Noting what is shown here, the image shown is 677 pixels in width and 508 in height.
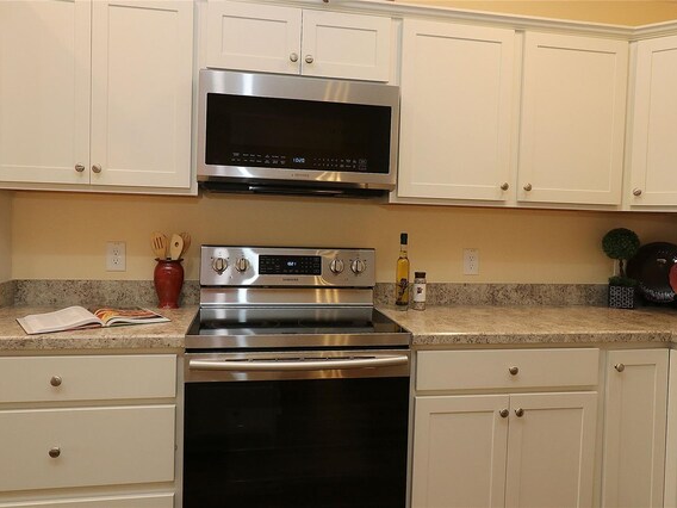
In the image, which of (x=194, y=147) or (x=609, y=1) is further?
(x=609, y=1)

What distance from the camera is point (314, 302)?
211 cm

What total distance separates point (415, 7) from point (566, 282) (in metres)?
1.49

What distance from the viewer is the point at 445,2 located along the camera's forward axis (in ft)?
7.48

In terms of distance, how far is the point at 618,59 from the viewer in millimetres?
2082

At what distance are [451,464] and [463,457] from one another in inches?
1.9

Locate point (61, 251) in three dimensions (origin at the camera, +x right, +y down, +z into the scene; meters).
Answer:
(-1.17, -0.01, 2.04)

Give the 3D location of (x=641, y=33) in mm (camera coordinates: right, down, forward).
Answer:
(1298, -941, 2066)

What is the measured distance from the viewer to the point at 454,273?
7.69ft

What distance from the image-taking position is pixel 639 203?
2097 mm

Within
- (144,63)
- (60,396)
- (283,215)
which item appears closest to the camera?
(60,396)

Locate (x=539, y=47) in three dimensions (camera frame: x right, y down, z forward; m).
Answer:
(0.84, -0.87, 2.02)

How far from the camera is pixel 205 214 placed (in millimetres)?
2138

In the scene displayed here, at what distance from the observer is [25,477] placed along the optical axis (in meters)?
1.49

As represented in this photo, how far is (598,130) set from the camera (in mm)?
2080

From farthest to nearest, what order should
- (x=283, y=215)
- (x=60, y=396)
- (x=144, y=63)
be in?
(x=283, y=215) → (x=144, y=63) → (x=60, y=396)

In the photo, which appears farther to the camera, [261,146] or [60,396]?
[261,146]

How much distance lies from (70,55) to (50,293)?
96 cm

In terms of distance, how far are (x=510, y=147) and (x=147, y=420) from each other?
172 cm

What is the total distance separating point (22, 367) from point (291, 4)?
5.12 feet

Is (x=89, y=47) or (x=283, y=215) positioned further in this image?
(x=283, y=215)

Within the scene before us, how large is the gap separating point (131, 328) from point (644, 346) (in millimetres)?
1840

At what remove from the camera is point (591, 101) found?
6.79ft
